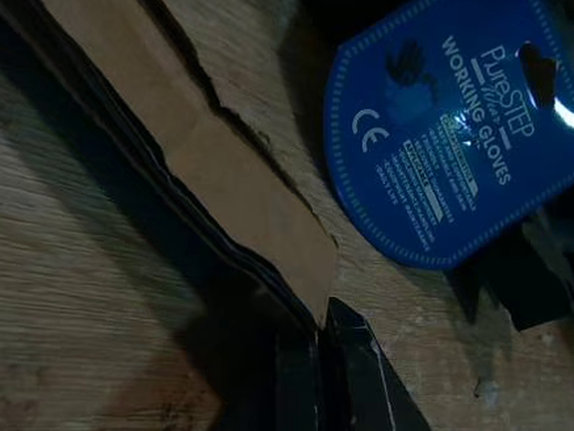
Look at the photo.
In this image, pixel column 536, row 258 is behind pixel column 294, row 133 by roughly 2.9 cm.
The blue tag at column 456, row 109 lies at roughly 13.0 cm from the camera.
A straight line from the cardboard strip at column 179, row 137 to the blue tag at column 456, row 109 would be 7.6 cm long.
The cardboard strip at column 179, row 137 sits 7.9 cm from the camera.
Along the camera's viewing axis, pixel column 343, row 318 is 9.5 cm out.
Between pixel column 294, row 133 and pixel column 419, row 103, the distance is 3.0 cm.
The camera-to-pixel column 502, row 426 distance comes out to 17.4 cm.
